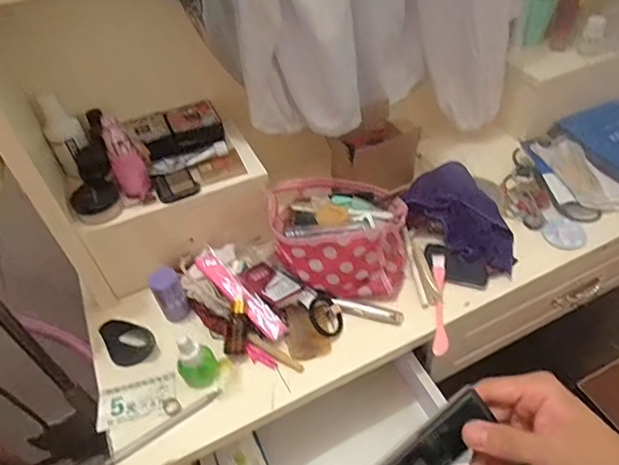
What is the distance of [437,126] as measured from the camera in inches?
33.47

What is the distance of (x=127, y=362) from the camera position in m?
0.620

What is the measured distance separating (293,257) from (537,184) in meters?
0.435

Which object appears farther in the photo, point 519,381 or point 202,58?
point 202,58

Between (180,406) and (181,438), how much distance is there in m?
0.036

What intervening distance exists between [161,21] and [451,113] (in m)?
0.491

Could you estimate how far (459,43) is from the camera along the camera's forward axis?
2.455 ft

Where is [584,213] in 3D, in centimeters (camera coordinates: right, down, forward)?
(43.8, -3.0, 73.2)

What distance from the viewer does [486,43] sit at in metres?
0.743

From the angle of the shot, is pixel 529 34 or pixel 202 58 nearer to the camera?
pixel 202 58

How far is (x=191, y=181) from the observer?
2.131 ft

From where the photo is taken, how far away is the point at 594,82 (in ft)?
2.773

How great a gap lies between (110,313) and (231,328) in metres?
0.181

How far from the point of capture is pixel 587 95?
2.815 feet

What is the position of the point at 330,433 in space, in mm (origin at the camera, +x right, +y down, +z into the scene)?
(31, 289, 687)

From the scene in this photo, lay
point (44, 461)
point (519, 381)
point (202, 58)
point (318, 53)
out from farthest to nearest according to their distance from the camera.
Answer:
point (44, 461) → point (202, 58) → point (318, 53) → point (519, 381)

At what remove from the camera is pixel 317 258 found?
2.027 feet

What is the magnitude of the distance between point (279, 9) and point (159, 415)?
19.42 inches

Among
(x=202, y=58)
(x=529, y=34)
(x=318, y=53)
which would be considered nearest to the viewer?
(x=318, y=53)

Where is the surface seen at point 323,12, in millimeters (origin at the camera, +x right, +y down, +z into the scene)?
(19, -273, 595)

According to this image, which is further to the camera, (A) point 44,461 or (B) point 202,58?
(A) point 44,461

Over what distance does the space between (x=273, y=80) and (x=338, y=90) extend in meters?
0.091

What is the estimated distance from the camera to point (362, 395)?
2.305ft
